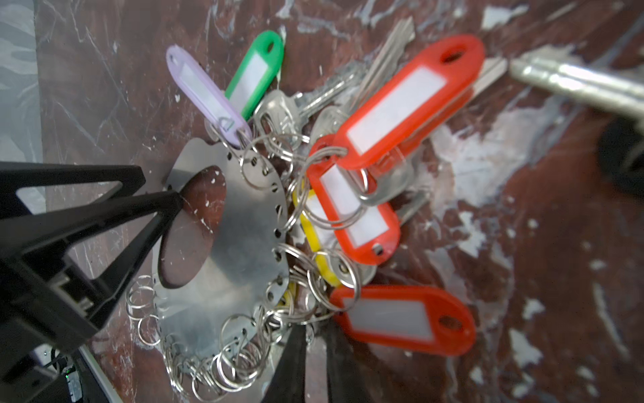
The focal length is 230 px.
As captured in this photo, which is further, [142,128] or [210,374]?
[142,128]

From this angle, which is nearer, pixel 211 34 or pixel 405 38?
pixel 405 38

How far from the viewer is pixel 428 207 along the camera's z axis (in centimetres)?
7.5

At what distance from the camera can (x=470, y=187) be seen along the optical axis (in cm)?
6.9

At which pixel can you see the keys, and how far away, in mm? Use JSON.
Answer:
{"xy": [352, 209], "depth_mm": 78}

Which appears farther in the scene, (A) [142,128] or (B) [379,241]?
(A) [142,128]

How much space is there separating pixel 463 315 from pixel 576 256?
31 millimetres

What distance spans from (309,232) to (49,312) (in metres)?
0.117

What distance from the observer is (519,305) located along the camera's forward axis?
0.209 feet

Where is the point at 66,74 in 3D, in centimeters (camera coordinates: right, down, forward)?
(-32.9, -16.1, 30.1)

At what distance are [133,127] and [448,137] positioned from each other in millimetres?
237

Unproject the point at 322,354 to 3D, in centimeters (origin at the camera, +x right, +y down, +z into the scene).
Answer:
(0.4, 6.3, 10.1)

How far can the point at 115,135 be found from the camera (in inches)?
8.64

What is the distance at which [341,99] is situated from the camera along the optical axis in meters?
0.090

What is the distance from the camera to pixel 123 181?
16.3 cm

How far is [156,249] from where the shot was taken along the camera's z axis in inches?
7.11

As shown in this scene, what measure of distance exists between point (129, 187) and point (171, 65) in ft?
0.343

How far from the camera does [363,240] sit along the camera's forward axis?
7.7 cm
